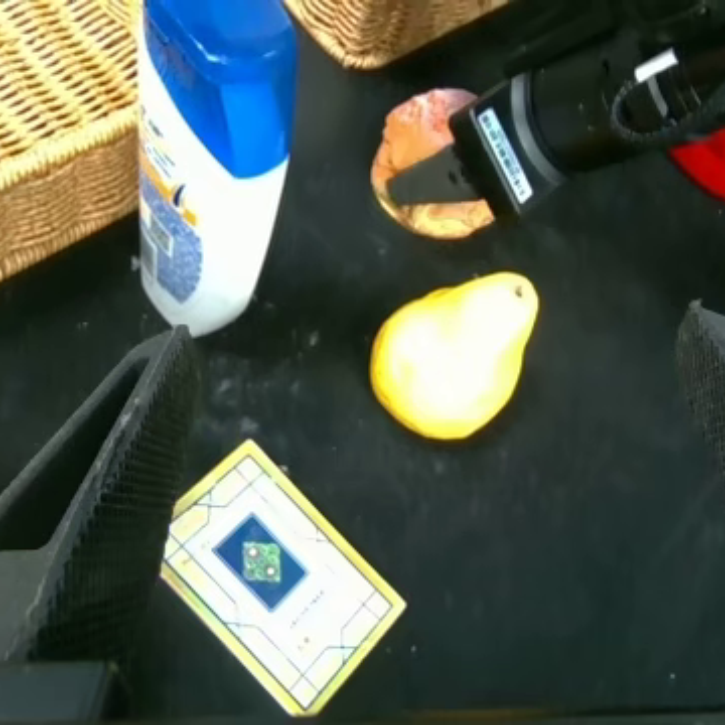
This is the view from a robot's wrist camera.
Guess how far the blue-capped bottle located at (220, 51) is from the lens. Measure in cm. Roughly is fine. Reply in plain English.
In this image, the depth of the blue-capped bottle located at (220, 51) is roughly 16 cm.
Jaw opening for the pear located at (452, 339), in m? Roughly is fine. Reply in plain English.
Side to side, the width of the pear located at (452, 339) is about 0.06 m.
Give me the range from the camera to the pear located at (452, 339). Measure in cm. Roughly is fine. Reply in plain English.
From the lens, the pear located at (452, 339) is about 28 cm away.
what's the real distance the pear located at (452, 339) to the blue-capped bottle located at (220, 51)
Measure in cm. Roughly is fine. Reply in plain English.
Straight-line distance, the pear located at (452, 339) to the blue-capped bottle located at (220, 51): 15 cm.
